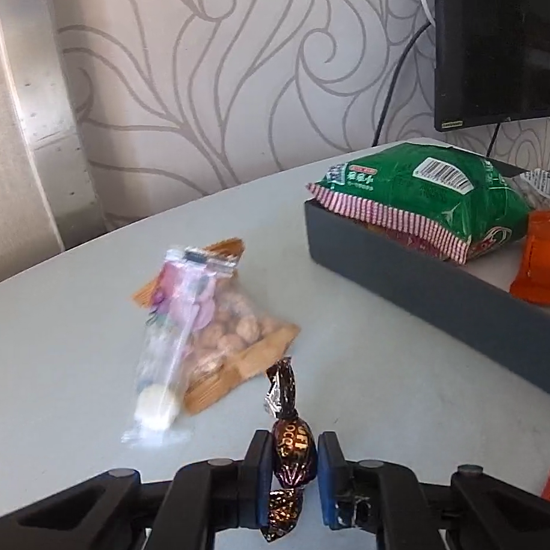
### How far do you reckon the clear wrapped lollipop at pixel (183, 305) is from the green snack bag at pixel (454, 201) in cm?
14.0 centimetres.

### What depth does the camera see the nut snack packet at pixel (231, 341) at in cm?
21.2 centimetres.

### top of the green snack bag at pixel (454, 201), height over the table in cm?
7.9 centimetres.

